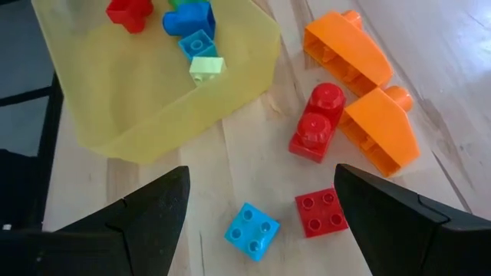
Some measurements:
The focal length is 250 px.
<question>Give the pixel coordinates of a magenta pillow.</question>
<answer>I can't answer that: there isn't a magenta pillow in the photo.</answer>
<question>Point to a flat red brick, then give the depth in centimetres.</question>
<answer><321, 212>, 18.6 cm</answer>
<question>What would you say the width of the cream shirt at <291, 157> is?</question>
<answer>I can't spot any cream shirt.</answer>
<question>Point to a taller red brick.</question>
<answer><315, 123></answer>
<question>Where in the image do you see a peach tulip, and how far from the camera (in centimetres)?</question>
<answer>I'd need a view that shows the peach tulip, and this one doesn't.</answer>
